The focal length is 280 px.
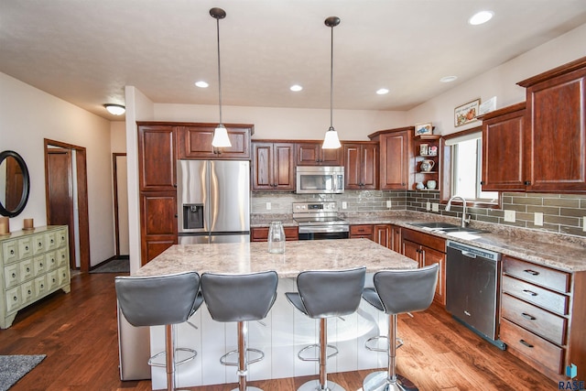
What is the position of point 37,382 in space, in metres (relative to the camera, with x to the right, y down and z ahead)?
(-1.85, 1.36, 2.03)

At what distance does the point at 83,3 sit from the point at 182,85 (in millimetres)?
1555

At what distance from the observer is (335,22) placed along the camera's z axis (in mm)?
2133

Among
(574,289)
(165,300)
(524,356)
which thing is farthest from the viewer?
(524,356)

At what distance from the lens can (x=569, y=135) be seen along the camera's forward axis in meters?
1.98

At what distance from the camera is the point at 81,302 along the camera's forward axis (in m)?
3.44

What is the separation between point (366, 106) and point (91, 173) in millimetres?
4651

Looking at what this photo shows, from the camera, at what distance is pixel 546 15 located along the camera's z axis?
2070mm

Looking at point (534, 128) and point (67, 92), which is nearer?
point (534, 128)

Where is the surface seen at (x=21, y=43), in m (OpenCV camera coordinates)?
(-2.37, -1.32, 2.44)

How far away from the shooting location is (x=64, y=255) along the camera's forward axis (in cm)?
368

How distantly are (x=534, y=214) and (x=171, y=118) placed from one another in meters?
4.59

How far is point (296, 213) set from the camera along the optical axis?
446 cm

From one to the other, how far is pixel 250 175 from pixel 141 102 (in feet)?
5.62

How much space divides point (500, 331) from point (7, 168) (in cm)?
524

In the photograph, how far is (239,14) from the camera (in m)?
2.06

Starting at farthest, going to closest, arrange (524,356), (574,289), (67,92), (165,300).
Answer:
(67,92), (524,356), (574,289), (165,300)

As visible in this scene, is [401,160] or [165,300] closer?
[165,300]

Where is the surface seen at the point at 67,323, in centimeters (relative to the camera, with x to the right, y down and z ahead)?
(-235, 134, 292)

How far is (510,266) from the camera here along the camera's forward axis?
2.23m

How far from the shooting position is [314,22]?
2.16m

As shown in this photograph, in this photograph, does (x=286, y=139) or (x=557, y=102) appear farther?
(x=286, y=139)

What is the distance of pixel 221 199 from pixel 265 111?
66.4 inches
